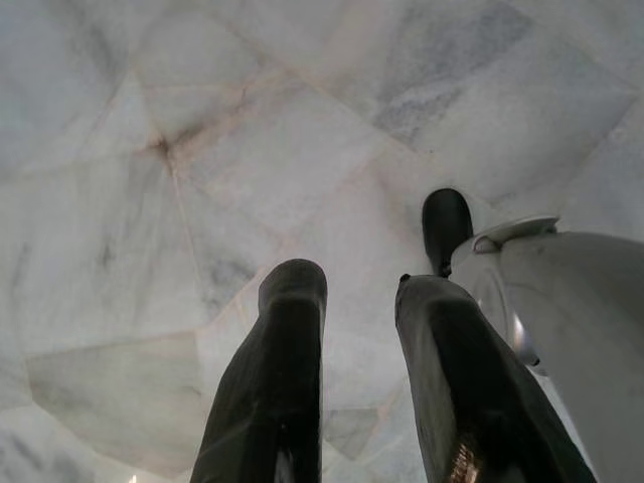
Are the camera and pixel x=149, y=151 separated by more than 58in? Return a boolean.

false

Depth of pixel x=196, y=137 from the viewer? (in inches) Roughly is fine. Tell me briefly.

I'd estimate 26in.

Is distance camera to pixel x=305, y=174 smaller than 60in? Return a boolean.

true

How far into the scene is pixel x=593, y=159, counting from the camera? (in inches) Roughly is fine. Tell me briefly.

Roughly 23in.

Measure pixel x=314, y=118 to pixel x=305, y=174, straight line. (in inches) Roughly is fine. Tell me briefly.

It comes to 4in.

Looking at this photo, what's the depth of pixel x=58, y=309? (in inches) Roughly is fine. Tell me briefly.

Its depth is about 29in.

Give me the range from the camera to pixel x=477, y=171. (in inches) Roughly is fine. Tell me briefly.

Depth: 24in.

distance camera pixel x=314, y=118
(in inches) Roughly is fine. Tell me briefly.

Maybe 25in.

